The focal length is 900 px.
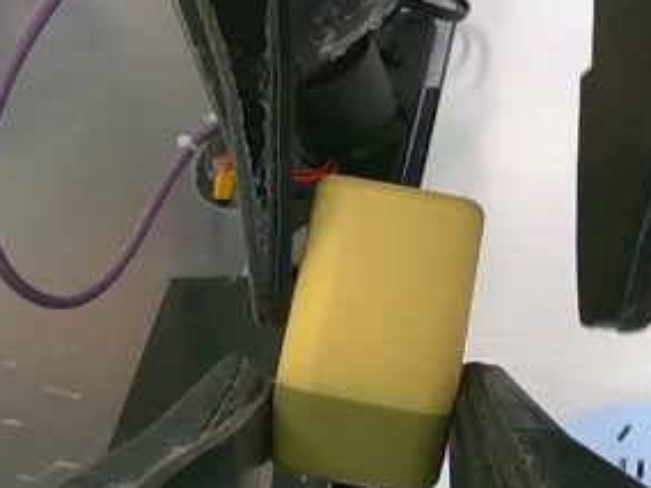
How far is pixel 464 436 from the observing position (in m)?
0.126

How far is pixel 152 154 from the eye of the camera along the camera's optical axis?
583 millimetres

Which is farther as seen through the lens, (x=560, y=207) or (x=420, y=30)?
(x=420, y=30)

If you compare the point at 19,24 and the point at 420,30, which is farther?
the point at 19,24

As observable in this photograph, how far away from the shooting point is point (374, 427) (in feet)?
0.416

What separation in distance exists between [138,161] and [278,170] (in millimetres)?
474

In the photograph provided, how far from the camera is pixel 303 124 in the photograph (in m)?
0.482

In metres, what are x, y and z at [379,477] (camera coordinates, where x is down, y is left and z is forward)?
(0.034, -0.008, 0.128)

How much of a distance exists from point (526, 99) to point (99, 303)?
0.266 m

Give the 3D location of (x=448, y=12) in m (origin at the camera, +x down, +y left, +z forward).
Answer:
(-0.139, -0.074, 0.541)

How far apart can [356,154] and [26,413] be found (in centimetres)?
22.4

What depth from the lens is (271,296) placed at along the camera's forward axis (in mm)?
133

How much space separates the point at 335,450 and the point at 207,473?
0.119 ft

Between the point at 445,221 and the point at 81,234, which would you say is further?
the point at 81,234

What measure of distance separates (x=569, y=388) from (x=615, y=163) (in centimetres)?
26.0

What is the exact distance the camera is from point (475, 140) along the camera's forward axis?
49.3cm

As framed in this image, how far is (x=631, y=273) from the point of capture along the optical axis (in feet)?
0.439

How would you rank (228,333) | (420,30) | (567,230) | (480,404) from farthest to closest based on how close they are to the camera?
(420,30) → (228,333) → (567,230) → (480,404)

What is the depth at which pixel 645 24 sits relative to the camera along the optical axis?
133mm

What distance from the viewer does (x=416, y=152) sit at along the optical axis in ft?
1.645

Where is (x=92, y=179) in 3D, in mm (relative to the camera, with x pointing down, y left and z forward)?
(-41, 149, 589)

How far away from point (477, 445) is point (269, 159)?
47mm

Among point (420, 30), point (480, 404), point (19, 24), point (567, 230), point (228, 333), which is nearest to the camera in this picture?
point (480, 404)
